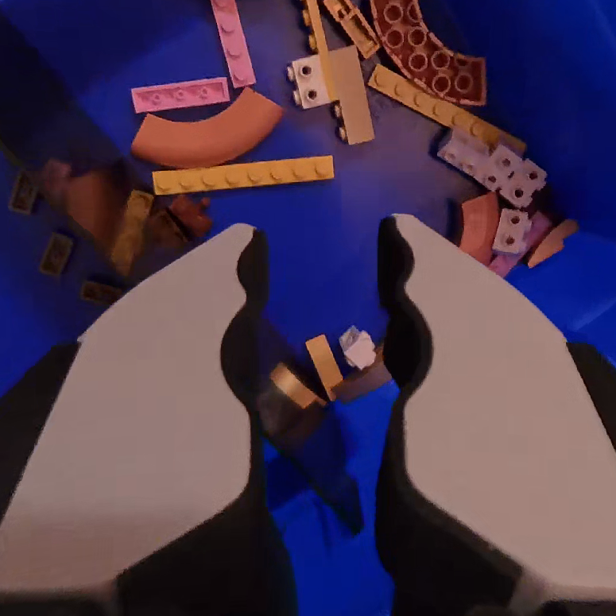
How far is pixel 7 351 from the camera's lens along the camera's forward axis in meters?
0.243

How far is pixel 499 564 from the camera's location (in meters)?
0.065

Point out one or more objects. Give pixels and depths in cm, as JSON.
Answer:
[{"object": "long yellow plate", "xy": [242, 176], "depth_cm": 22.7}]

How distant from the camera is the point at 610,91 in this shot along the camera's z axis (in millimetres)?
170

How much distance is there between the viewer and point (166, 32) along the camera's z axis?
0.708 ft

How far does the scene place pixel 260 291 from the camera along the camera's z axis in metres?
0.119

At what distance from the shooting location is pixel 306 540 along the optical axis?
20.5 centimetres

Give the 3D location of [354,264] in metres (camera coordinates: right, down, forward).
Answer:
(0.018, -0.018, 0.245)

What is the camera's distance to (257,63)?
0.222 m

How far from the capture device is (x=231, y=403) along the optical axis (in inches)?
3.29
